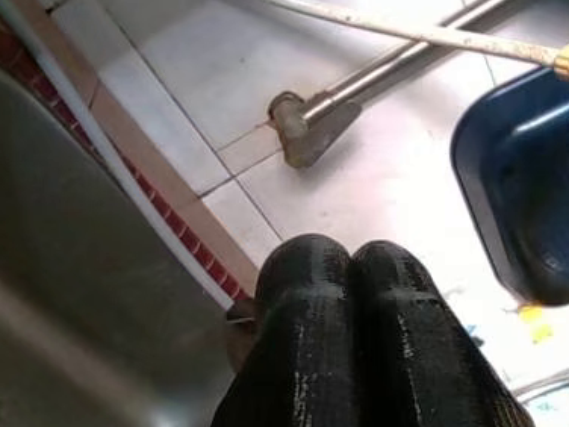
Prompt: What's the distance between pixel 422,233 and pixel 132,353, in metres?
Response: 0.308 metres

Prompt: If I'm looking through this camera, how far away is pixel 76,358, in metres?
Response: 0.499 metres

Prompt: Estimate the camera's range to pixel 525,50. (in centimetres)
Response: 37.0 centimetres

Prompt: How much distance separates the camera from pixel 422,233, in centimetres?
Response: 62.0 centimetres

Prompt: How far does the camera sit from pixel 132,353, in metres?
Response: 0.517 metres

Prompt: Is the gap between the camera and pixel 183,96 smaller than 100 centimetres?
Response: yes

